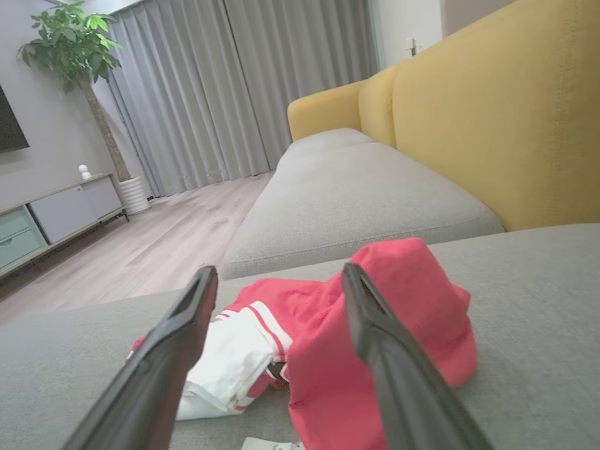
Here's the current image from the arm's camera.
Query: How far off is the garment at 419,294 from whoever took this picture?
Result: roughly 0.20 m
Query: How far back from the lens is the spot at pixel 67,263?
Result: roughly 2.07 m
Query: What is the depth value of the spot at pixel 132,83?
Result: roughly 3.49 m
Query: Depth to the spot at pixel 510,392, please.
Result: roughly 0.20 m
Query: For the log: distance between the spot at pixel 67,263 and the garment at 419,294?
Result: roughly 2.58 m
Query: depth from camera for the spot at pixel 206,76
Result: roughly 3.44 m
